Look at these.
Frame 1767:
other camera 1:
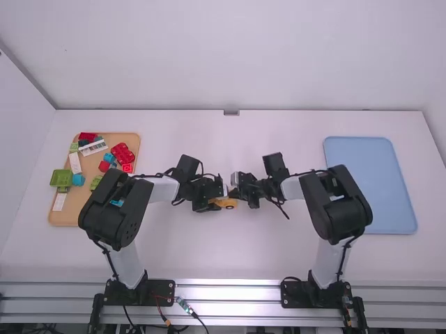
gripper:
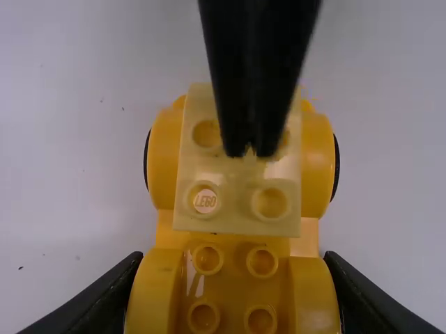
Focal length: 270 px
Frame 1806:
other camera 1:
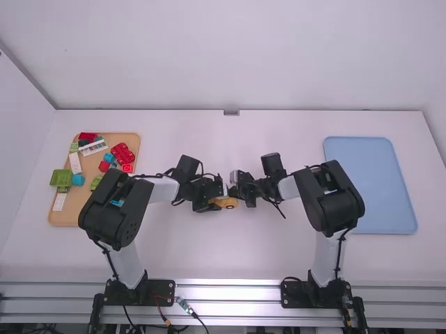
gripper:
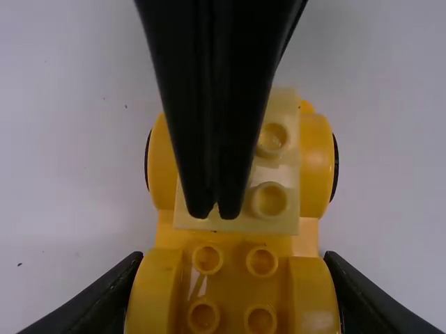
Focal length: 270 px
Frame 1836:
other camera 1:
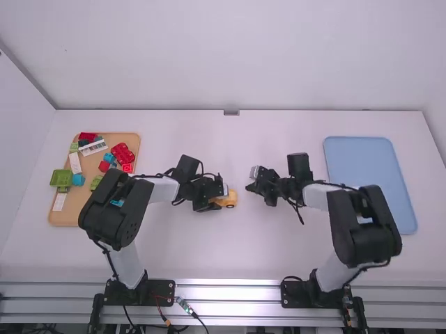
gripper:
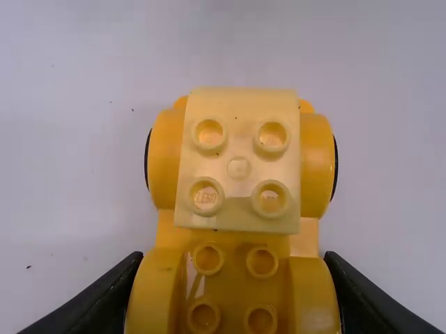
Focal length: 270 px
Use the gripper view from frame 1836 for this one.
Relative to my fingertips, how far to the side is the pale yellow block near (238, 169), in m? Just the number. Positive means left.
-0.002
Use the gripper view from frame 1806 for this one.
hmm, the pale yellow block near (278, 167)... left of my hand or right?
right
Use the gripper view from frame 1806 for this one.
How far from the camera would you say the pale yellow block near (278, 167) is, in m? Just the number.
0.070
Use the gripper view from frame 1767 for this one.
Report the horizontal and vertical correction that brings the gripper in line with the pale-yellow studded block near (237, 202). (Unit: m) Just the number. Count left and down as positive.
(-0.002, -0.035)
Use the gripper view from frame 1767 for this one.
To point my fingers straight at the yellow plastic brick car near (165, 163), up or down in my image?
up
